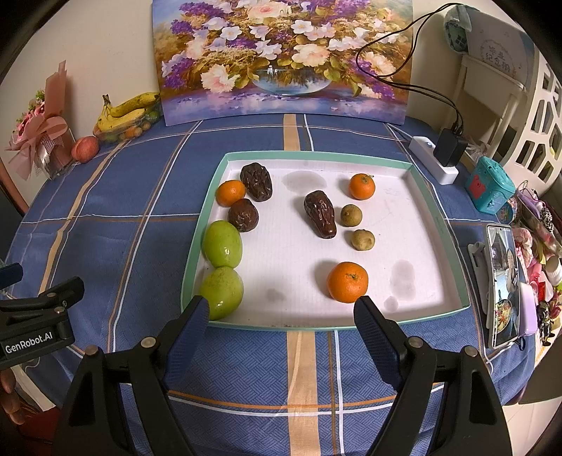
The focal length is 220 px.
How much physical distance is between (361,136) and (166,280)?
1.342ft

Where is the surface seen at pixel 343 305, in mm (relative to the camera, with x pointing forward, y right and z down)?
(195, 61, 63)

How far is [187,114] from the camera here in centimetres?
41.2

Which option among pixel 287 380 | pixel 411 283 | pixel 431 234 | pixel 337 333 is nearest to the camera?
pixel 287 380

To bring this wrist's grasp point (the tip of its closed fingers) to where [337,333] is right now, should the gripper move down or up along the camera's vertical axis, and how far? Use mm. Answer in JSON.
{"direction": "down", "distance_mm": 50}

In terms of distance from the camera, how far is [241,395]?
14.8 centimetres

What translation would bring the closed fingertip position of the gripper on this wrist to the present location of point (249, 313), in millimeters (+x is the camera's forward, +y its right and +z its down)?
(64, -30, 33)

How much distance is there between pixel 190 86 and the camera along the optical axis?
363 mm

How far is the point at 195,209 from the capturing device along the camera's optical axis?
268 millimetres

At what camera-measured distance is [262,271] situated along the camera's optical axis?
21.7cm

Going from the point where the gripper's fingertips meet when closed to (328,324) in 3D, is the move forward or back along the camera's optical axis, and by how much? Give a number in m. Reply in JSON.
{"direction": "forward", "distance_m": 0.057}

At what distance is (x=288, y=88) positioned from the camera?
0.38 metres

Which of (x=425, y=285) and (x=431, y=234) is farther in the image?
(x=431, y=234)

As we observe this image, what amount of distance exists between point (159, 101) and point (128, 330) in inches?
21.75

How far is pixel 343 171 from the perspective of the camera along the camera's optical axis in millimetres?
302

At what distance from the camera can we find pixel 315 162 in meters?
0.29

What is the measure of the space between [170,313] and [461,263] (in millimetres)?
361

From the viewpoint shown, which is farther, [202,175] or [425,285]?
[202,175]

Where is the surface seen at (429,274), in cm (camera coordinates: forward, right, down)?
(20.7, 17.6, 4.0)

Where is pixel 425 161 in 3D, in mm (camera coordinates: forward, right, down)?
(325, 278, -151)

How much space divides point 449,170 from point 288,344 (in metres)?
0.39

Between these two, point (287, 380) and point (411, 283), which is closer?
point (287, 380)

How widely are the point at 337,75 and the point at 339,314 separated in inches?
18.02

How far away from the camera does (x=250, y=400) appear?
145 mm

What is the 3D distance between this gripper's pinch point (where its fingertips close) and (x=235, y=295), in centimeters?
6.0

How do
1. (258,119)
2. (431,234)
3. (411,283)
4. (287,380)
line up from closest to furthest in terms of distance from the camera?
(287,380)
(411,283)
(431,234)
(258,119)

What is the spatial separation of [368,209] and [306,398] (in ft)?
0.75
